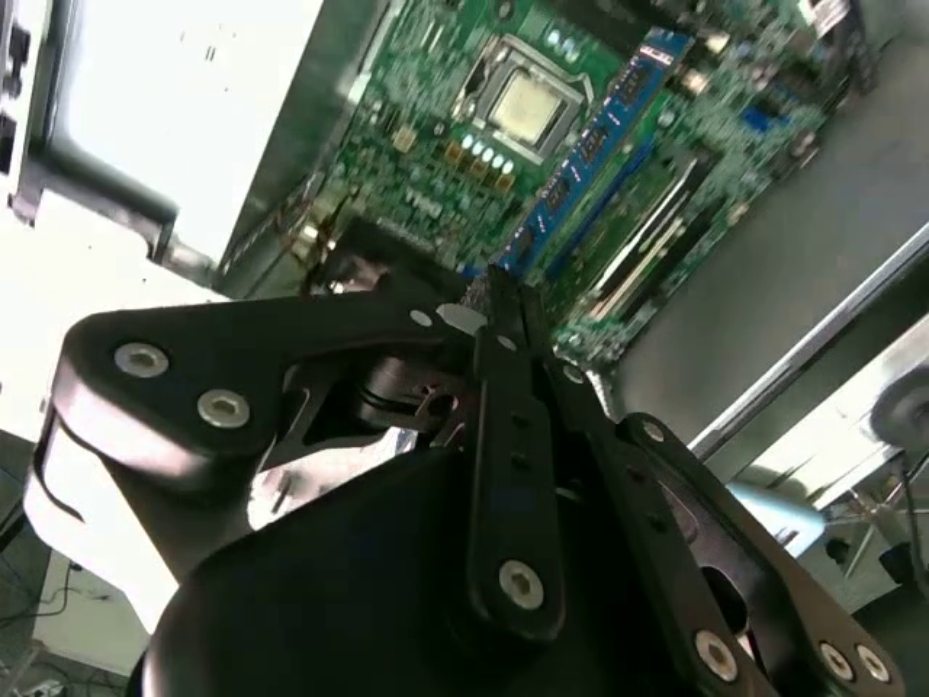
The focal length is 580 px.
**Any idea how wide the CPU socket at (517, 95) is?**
~66 millimeters

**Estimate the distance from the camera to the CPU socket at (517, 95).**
~336 millimeters

